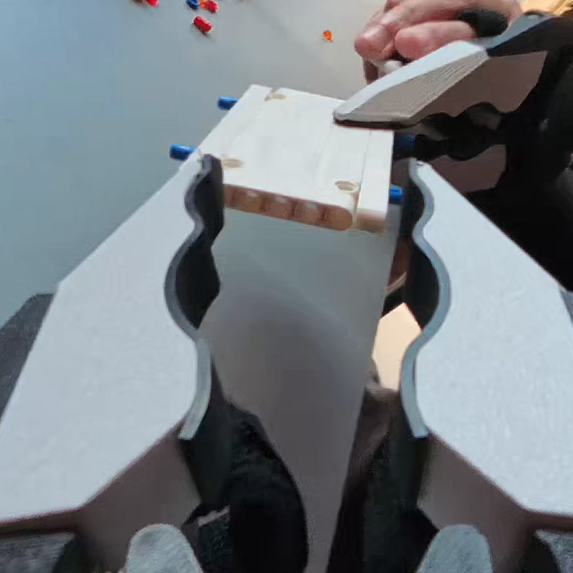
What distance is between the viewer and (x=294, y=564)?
18.2 centimetres

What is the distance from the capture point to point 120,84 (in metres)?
0.253

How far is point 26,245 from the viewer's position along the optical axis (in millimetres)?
184

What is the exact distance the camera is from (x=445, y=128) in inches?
9.43
